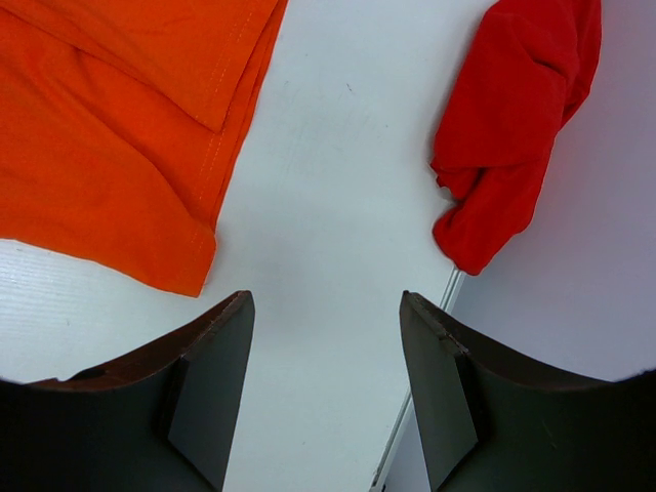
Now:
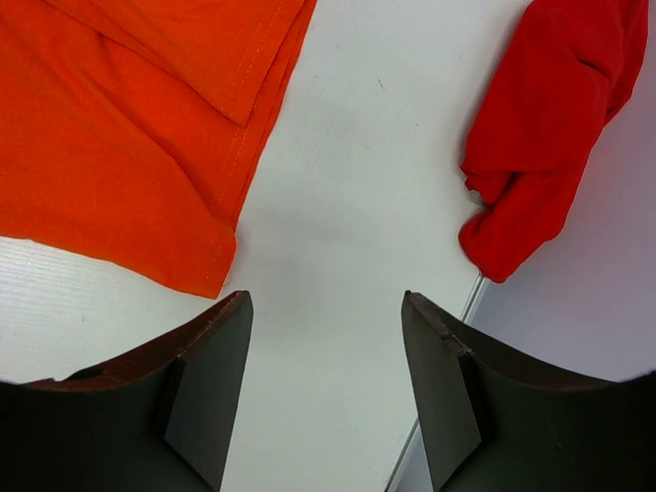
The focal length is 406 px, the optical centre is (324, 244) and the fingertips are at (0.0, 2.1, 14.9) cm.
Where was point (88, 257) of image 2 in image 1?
[73, 257]
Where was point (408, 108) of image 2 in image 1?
[377, 110]
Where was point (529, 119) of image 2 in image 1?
[491, 117]
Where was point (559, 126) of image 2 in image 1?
[519, 123]
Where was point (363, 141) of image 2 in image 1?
[335, 144]
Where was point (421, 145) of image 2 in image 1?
[392, 145]
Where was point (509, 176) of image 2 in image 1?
[477, 172]
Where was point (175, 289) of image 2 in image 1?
[158, 288]
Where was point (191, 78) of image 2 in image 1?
[165, 88]
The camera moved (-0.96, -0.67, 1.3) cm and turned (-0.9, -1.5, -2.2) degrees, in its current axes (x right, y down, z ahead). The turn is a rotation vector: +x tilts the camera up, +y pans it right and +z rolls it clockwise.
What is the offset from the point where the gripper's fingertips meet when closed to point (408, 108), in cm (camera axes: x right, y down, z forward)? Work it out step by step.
Same point in image 1: (377, 110)
Lens distortion: small
Without the rotation = (377, 110) rotated by (0.9, 1.5, 2.2) degrees = (393, 105)
Shift in x = 393 − 408 = -15 px
Pixels from centre = 393 − 324 = 69 px
Depth = (focal length × move right − pixels from centre × move ahead) / shift = (406 × (-0.96) − 69 × 1.3) / (-15) = (-389.76 − 89.7) / (-15) = -479.46 / (-15) = 32.0 cm
Right of the camera = (x − centre x) × depth / focal length = (408 − 324) × 32.0 / 406 = 6.6 cm
Down from the camera = (y − centre y) × depth / focal length = (108 − 244) × 32.0 / 406 = -10.7 cm
From the fingertips = (right, down, depth) − fingertips = (6.6, -10.7, 32.0) − (0.0, 2.1, 14.9) = (6.6, -12.8, 17.1) cm
Between the fingers? no
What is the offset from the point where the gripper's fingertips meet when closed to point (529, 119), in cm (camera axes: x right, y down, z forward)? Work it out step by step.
Same point in image 1: (491, 117)
Lens distortion: small
Without the rotation = (491, 117) rotated by (0.9, 1.5, 2.2) degrees = (509, 115)
Shift in x = 509 − 529 = -20 px
Pixels from centre = 509 − 324 = 185 px
Depth = (focal length × move right − pixels from centre × move ahead) / shift = (406 × (-0.96) − 185 × 1.3) / (-20) = (-389.76 − 240.5) / (-20) = -630.26 / (-20) = 31.5 cm
Right of the camera ≈ 16.1 cm
Down from the camera ≈ -9.8 cm
From the fingertips = (right, down, depth) − fingertips = (16.1, -9.8, 31.5) − (0.0, 2.1, 14.9) = (16.1, -11.9, 16.6) cm
Between the fingers? no
